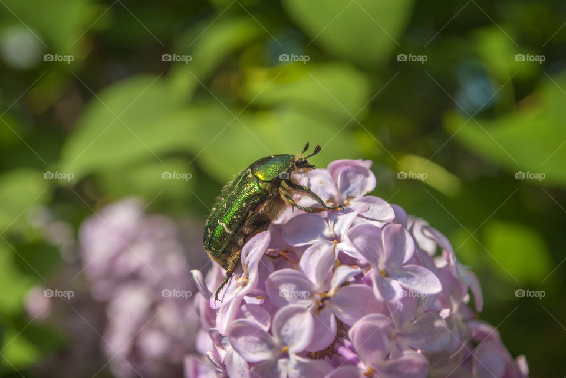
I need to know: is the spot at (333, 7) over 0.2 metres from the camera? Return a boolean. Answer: False
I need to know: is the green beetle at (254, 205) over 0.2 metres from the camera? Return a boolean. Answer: False
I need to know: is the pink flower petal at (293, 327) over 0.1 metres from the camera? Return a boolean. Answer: False
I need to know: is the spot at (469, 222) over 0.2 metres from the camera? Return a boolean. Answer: False
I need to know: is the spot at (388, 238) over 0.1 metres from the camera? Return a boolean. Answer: False
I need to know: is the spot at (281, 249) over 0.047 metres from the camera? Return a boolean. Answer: True
